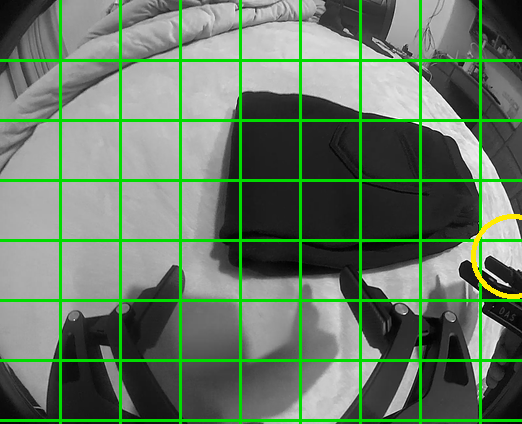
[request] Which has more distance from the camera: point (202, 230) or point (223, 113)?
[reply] Point (223, 113).
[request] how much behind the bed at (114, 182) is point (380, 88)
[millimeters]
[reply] Roughly 204 mm.
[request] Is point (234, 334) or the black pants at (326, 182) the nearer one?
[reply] Point (234, 334).
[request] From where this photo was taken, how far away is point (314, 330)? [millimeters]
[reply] Roughly 134 mm.
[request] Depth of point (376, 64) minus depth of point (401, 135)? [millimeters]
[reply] Roughly 306 mm.
